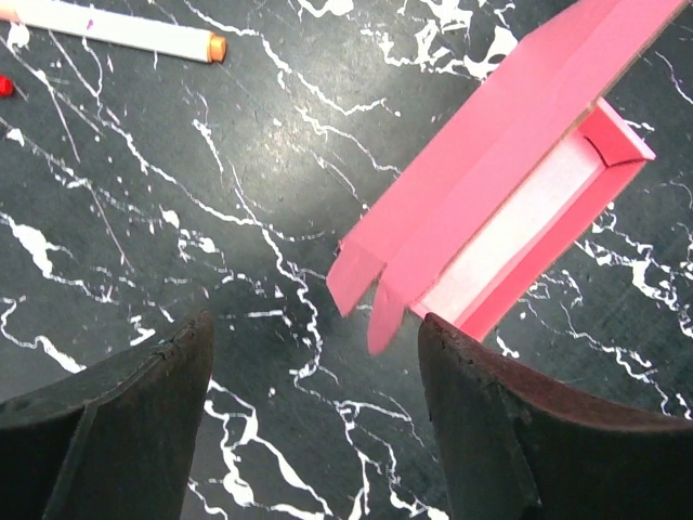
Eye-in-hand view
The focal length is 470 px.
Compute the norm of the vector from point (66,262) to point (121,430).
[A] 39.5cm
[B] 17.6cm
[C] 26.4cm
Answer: B
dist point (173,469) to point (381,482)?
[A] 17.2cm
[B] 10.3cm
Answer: A
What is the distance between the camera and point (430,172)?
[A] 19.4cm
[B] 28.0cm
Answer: A
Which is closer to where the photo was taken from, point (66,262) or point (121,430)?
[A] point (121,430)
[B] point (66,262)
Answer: A
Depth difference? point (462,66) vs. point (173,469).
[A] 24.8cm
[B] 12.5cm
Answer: B
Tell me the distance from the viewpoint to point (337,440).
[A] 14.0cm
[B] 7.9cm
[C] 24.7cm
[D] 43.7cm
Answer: C
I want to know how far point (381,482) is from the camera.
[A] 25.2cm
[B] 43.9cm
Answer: A
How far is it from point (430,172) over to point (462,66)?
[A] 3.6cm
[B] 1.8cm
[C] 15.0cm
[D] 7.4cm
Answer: D
